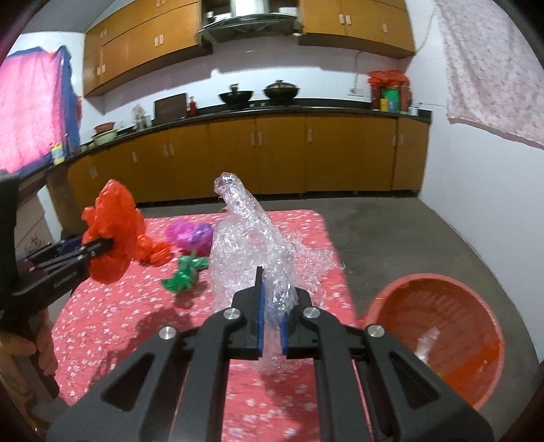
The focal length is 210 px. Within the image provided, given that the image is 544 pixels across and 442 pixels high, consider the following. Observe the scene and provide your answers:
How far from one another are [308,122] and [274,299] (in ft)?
5.176

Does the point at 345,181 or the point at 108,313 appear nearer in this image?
the point at 108,313

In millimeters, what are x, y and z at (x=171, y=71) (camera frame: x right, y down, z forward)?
(-1069, -1624, 1638)

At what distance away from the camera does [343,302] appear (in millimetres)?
276

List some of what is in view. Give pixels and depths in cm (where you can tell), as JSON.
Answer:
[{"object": "clear bubble wrap sheet", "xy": [244, 238]}, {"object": "green wrapper", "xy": [185, 272], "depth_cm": 30.4}, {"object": "purple-pink wrapper", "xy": [190, 235], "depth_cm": 37.9}, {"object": "bag", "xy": [114, 224], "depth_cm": 17.4}, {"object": "orange basin", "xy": [442, 337]}]

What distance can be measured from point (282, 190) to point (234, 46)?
1590 millimetres

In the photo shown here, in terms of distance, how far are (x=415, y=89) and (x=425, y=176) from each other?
2.882ft

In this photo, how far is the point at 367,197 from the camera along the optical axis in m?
1.731

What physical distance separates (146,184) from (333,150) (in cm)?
169.8

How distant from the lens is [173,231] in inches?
15.69

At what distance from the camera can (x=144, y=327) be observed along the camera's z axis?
243 mm

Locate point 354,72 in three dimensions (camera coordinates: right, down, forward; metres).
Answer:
(0.852, -1.523, 1.595)

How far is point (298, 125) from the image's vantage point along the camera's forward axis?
56.82 inches

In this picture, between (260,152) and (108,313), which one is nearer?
(108,313)

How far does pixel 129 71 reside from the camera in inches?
51.56

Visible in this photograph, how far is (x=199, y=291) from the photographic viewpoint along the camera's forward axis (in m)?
0.312

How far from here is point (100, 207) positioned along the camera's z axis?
6.53 inches

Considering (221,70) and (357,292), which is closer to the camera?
(357,292)
